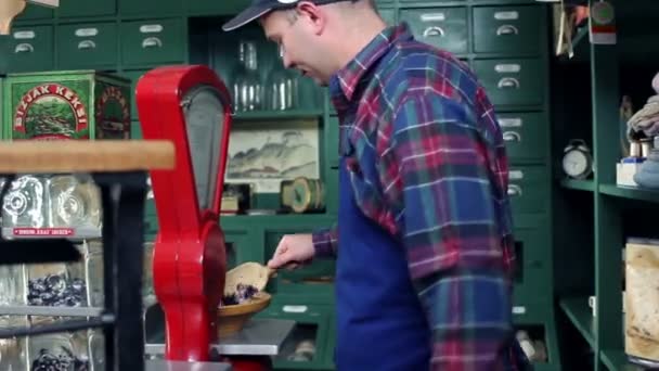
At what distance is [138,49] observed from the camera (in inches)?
145

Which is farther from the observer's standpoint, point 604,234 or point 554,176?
point 554,176

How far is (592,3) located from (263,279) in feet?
3.60

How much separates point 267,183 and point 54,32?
3.97 ft

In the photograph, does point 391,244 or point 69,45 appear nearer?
point 391,244

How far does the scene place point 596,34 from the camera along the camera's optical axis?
2082 millimetres

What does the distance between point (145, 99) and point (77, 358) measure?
4.06ft

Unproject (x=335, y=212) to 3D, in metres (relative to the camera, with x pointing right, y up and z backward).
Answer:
(0.03, -0.12, -3.53)

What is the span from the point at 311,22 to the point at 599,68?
1.12m

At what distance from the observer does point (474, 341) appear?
103 centimetres

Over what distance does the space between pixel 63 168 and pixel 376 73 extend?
0.68 meters

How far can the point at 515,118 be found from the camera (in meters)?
3.41

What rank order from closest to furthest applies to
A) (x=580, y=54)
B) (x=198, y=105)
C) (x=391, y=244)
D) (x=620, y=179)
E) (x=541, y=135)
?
(x=391, y=244)
(x=198, y=105)
(x=620, y=179)
(x=580, y=54)
(x=541, y=135)

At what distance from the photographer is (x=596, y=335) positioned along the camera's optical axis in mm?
2176

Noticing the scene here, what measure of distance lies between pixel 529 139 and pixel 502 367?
7.93 ft

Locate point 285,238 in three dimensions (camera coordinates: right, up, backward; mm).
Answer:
(-91, -108, -1670)

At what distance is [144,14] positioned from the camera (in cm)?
366

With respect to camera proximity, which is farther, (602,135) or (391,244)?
(602,135)

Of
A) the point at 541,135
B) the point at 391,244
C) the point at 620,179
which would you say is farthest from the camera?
the point at 541,135

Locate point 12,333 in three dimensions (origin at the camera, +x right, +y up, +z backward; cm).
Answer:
(-28, -13, -72)

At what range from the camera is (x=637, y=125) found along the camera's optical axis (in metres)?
1.67

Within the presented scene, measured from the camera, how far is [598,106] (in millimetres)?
2164

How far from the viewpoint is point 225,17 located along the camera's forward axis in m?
3.69
